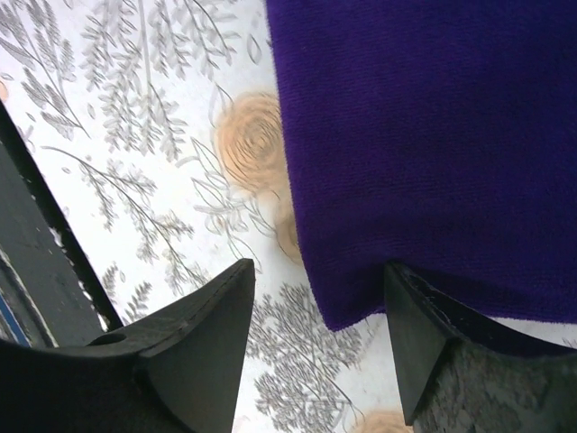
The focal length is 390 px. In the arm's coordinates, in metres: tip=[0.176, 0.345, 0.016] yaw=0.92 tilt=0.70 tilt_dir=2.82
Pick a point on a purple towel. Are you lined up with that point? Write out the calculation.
Purple towel: pixel (489, 119)
Spot straight below the gripper: (319, 265)
Offset right in the image ≈ 0.057 m
Offset up in the image ≈ 0.054 m
Image right, in the arm's axes = (cos(yaw), sin(yaw)) = (cos(0.92), sin(0.92)) = (0.606, 0.796)
Image up, in the arm's axes = (-sin(yaw), cos(yaw)) = (-0.796, 0.606)
Move = offset right × image right + offset up × image up = 0.057 × (0.606, 0.796) + 0.054 × (-0.796, 0.606) = (-0.008, 0.078) m
Target = tip + move = (0.176, 0.345) + (-0.008, 0.078) = (0.168, 0.423) m
Distance to move = √((-0.008)² + 0.078²) = 0.078 m
Lined up (within 0.02 m)? 0.078 ≥ 0.02, so no
